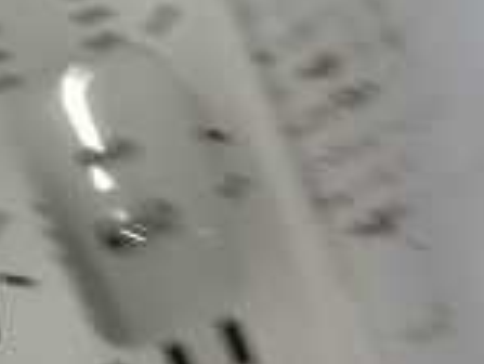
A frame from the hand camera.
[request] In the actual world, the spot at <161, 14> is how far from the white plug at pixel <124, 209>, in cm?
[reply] Just about 4.5 cm.
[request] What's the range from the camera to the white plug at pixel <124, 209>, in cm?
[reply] Close to 16.2 cm.
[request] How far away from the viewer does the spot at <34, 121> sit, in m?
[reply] Depth: 0.160 m.
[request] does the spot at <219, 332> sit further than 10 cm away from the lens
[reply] Yes.
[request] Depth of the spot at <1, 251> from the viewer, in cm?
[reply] That's 15.8 cm.
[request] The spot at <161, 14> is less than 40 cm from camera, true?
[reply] Yes.
